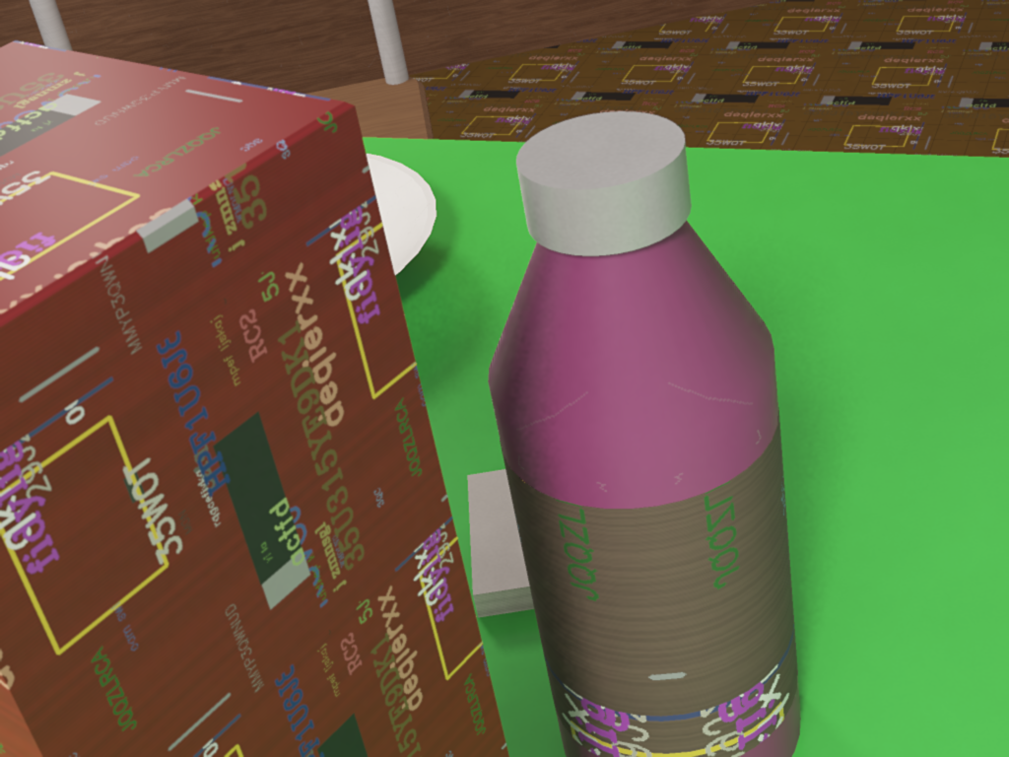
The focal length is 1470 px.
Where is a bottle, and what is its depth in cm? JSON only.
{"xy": [644, 458], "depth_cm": 26.4}
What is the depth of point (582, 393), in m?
0.264
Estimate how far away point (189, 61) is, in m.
2.950
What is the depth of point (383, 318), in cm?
19.3
